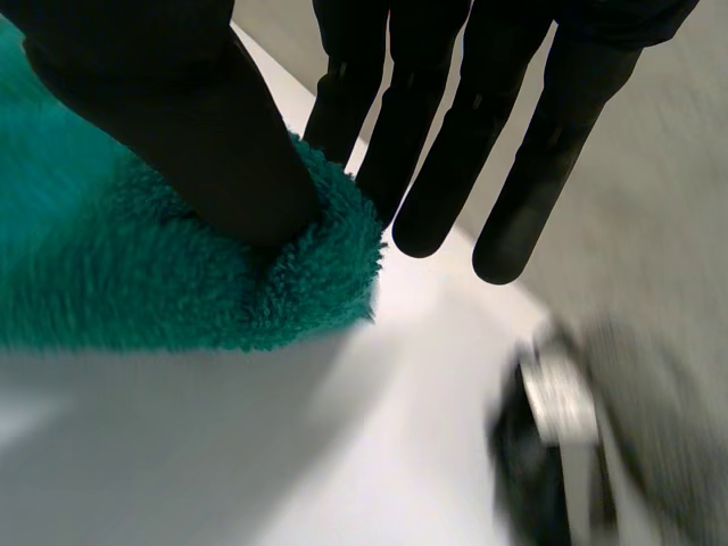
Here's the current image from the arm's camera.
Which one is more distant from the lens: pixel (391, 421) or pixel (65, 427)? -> pixel (391, 421)
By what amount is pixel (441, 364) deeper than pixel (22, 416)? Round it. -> 19 cm
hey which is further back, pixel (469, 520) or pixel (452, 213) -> pixel (469, 520)
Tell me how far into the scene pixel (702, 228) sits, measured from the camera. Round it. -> 53 cm
